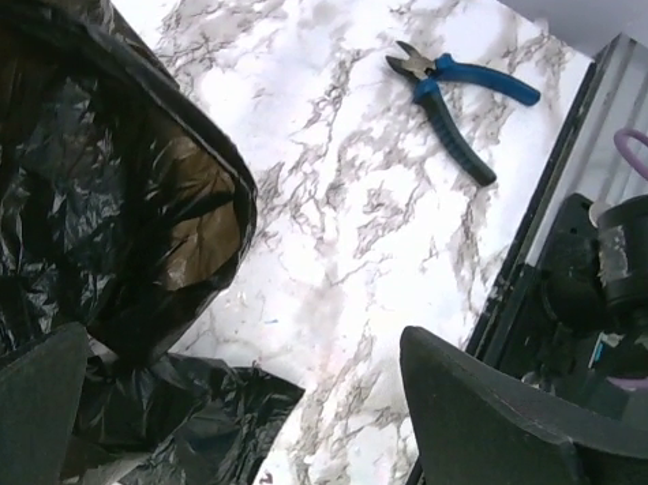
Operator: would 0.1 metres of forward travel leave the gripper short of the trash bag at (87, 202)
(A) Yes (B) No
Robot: B
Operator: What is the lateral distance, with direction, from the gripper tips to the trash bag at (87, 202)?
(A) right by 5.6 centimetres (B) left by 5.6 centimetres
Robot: B
